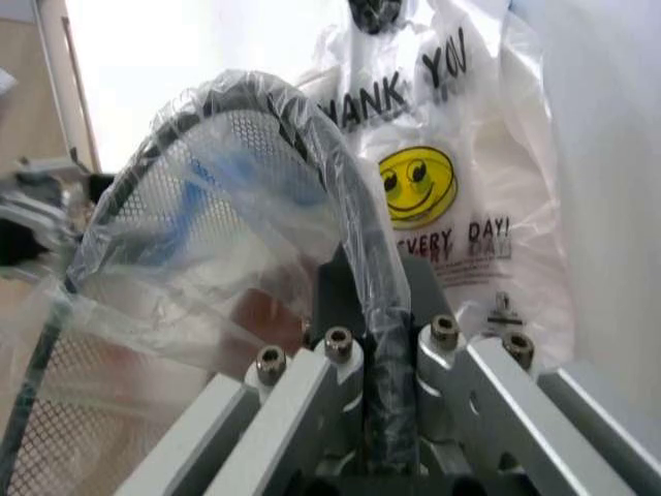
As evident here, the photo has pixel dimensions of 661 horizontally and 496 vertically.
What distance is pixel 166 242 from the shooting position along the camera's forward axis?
188 mm

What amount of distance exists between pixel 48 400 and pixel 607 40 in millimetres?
487

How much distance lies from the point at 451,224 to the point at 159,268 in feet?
0.99

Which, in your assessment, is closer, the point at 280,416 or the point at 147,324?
the point at 280,416

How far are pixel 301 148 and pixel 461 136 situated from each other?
285mm

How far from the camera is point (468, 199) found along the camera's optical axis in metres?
0.37

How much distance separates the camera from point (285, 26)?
1.619ft

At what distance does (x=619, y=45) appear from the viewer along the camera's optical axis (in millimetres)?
310

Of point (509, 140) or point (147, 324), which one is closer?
point (147, 324)

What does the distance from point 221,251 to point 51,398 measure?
0.11 m

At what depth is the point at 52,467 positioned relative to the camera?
18.2cm

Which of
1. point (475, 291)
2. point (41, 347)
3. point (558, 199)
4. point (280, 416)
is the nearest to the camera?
point (280, 416)

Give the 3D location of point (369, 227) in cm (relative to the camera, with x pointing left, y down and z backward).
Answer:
(-1.3, -0.5, -10.8)

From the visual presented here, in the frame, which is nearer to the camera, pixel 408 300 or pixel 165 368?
pixel 408 300

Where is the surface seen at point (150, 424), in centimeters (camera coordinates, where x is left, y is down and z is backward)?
(10.8, 7.9, -20.2)

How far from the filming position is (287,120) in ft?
0.42

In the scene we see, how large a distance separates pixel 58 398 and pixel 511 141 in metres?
0.36

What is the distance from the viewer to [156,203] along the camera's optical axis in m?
0.18

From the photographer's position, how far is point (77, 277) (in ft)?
0.61

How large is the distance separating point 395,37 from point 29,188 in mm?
353

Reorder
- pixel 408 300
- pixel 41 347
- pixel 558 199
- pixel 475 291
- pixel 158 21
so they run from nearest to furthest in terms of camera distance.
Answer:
pixel 408 300
pixel 41 347
pixel 558 199
pixel 475 291
pixel 158 21

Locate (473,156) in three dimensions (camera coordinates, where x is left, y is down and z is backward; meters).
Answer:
(-0.153, -0.074, -0.351)

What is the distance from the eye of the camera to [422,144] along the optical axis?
378 millimetres
